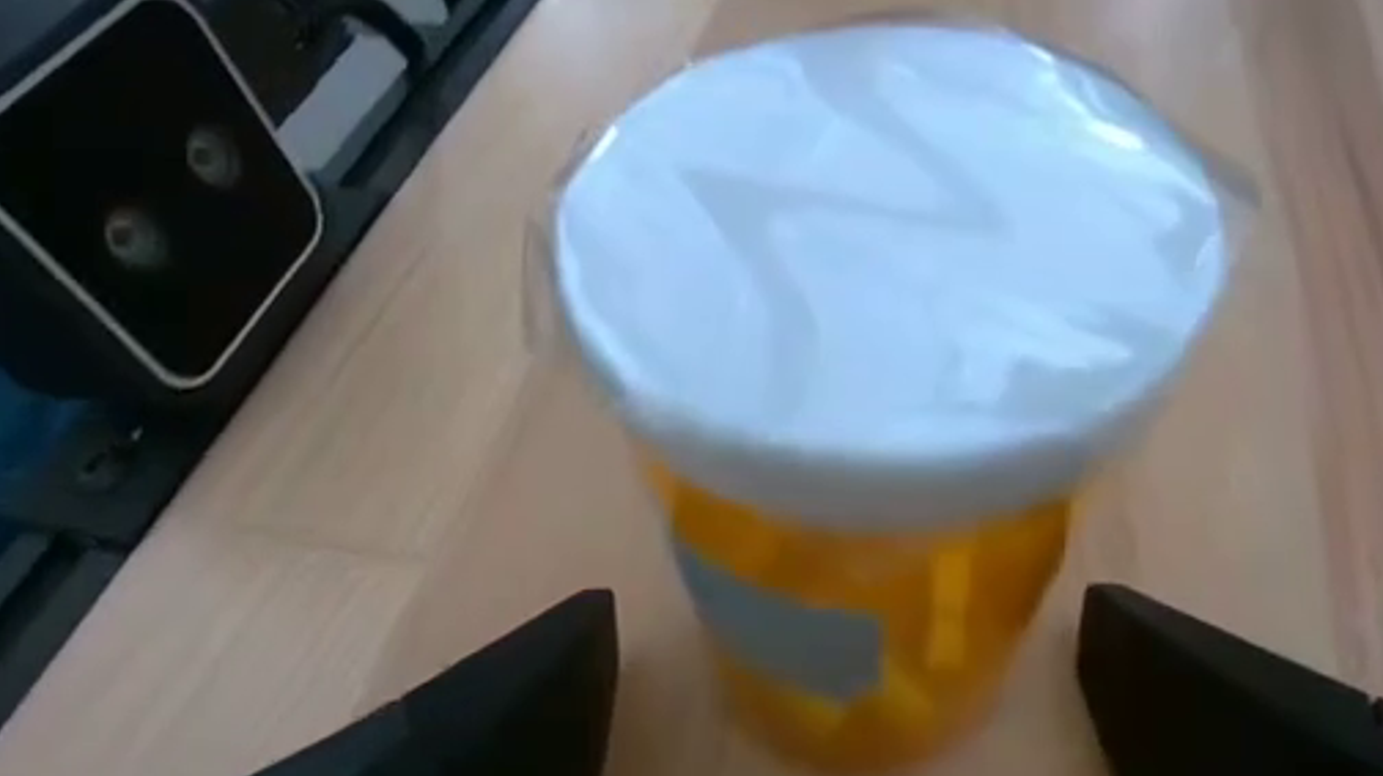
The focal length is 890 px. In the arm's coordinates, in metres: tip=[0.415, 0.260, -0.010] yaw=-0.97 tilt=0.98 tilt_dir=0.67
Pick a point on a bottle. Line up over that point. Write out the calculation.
Bottle: at (882, 385)
Going straight down, the gripper lands at: (848, 620)
Gap right in the image ~ 0.003 m
Gap up in the image ~ -0.014 m, after correcting for the viewing angle (in raw pixels, the point is above the landing spot)
Image right, in the arm's axes = (cos(yaw), sin(yaw)) = (cos(-0.97), sin(-0.97)) = (0.565, -0.825)
Image up, in the arm's axes = (-sin(yaw), cos(yaw)) = (0.825, 0.565)
Move = gap right * image right + gap up * image up = 0.003 * (0.565, -0.825) + (-0.014) * (0.825, 0.565) = (-0.010, -0.010) m
Target = tip + move = (0.415, 0.260) + (-0.010, -0.010) = (0.405, 0.250) m
Distance to move = sqrt((-0.010)**2 + (-0.010)**2) = 0.014 m
Lined up already (within 0.02 m)? 0.014 < 0.02, so yes
